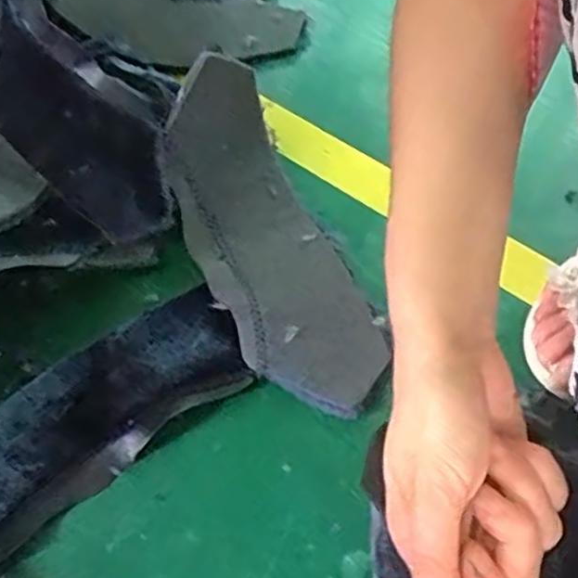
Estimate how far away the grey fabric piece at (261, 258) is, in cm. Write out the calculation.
Opposite edges: (186, 77), (356, 416)
True span ≈ 29.5 cm
Apparent span = √((356 - 186)² + (416 - 77)²) = 379 px
Focal length ≈ 720 px
Depth = focal length × true span / apparent span = 720 × 29.5 / 379 = 56.0 cm
